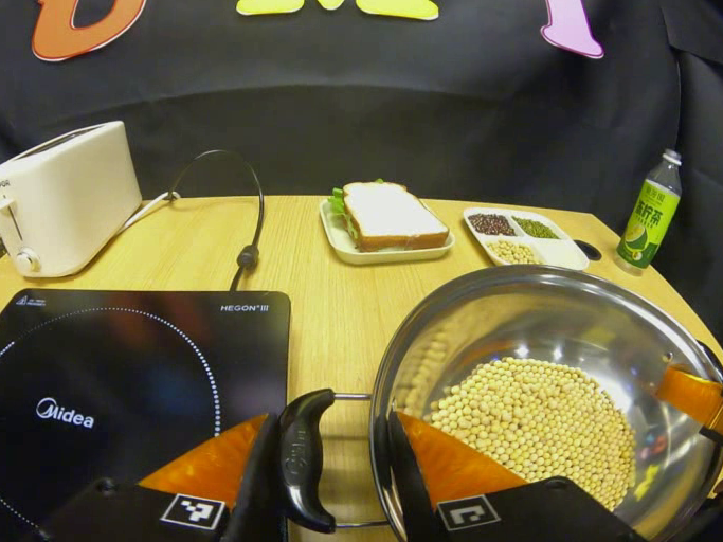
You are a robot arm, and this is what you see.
<question>Quick one: depth of the black induction cooktop at (123, 387)?
Options: 14.6 cm | 6.8 cm | 3.2 cm | 31.5 cm</question>
<answer>14.6 cm</answer>
<question>What is the depth value of the point at (311, 348)?
Options: 48.7 cm | 23.7 cm | 11.6 cm</question>
<answer>23.7 cm</answer>
<question>The point at (265, 307) and the point at (176, 163): which is further from the camera?
Options: the point at (176, 163) | the point at (265, 307)</question>
<answer>the point at (176, 163)</answer>
<question>I want to know how far the point at (296, 43) is from the camera.
Options: 43.8 cm | 78.1 cm | 139.4 cm</question>
<answer>43.8 cm</answer>
